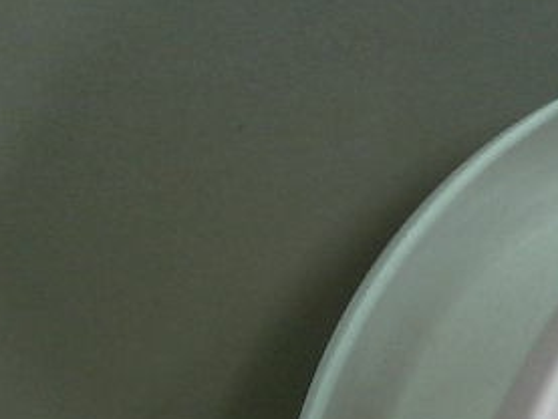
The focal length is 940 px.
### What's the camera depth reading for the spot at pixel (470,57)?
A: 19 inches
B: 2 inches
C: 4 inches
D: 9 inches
D

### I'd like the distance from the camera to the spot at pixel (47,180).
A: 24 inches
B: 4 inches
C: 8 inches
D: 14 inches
C

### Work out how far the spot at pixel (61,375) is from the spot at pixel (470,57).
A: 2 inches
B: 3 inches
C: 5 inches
C

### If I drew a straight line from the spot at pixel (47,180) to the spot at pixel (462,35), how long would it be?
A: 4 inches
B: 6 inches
A

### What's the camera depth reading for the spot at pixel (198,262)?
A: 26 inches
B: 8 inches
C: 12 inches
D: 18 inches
B

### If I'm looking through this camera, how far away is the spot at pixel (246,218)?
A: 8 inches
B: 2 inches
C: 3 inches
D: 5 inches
A

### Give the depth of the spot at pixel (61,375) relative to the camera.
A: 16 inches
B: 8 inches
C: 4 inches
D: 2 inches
B

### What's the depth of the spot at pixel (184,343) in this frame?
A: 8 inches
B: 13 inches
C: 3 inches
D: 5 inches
A

